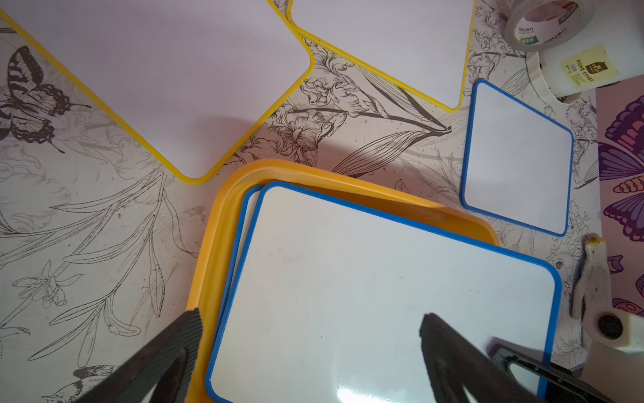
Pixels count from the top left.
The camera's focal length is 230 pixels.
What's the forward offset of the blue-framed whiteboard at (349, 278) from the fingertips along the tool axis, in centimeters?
~9.7 centimeters

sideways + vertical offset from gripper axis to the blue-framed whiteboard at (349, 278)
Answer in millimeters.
Right 35 millimeters, down 73 millimeters

